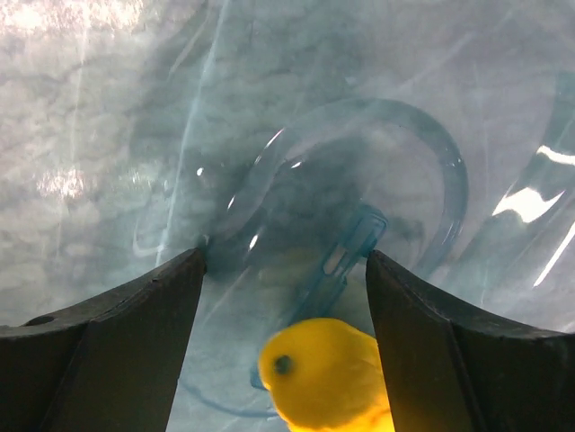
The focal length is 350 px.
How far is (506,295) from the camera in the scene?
0.590 feet

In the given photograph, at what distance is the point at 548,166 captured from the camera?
15.1cm

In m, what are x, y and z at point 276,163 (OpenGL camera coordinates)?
(-0.007, 0.020, -0.138)

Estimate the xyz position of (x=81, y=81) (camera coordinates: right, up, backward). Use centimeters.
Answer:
(-7.3, 4.5, -12.0)

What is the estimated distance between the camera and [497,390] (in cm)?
5.6

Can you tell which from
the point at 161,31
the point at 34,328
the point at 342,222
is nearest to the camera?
the point at 34,328

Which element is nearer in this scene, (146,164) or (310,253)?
(146,164)

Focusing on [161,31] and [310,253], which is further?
[310,253]

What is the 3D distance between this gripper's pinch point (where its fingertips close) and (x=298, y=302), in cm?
3.1

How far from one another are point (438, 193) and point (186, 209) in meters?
0.106

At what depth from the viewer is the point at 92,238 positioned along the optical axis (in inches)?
5.69

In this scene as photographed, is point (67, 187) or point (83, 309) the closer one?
point (83, 309)

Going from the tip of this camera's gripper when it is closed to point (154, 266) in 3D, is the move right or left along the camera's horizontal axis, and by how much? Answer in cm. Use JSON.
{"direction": "left", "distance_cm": 5.5}

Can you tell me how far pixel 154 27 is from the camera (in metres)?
0.115

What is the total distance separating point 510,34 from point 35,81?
0.551ft

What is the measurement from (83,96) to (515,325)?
14.5 cm

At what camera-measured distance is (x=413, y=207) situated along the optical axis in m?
0.153

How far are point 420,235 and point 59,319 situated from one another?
13.7 cm

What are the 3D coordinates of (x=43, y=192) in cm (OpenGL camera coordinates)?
(-9.7, 0.8, -13.5)

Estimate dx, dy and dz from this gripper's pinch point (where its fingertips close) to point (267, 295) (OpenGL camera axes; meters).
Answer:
(-0.007, -0.020, -0.016)

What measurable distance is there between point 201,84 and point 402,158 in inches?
3.22

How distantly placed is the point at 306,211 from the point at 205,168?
0.146ft

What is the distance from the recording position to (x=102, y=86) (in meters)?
0.121

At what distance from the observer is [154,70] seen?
12.1 centimetres

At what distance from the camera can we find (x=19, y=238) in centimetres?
14.2

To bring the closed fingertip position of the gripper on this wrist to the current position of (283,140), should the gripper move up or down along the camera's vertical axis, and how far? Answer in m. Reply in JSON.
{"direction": "up", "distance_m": 0.046}

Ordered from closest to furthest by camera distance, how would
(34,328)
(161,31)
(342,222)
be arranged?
(34,328), (161,31), (342,222)
